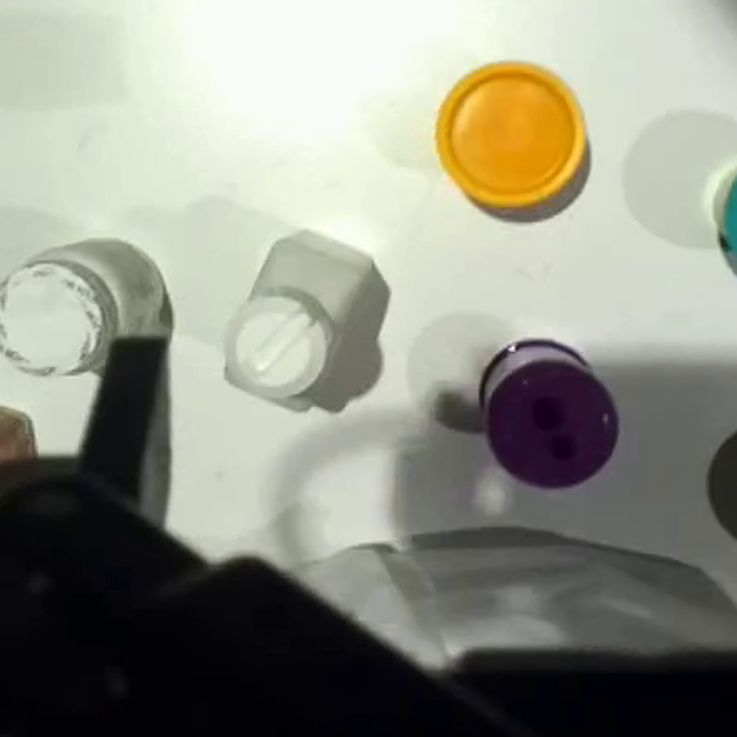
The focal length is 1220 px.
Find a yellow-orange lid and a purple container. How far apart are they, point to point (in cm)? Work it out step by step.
Yellow-orange lid: at (512, 117), depth ≈ 42.1 cm
Purple container: at (551, 417), depth ≈ 42.1 cm
Gap in the image plane ≈ 10.4 cm
Depth gap = 42.1 - 42.1 = 0.0 cm
Total distance = √(gap in the image plane² + depth gap²) = √(10.4² + 0.0²) = 10.4 cm
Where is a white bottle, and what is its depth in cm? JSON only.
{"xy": [299, 262], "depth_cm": 45.5}
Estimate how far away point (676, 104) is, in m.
0.465
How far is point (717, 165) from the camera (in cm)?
46.4
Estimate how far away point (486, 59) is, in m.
0.475
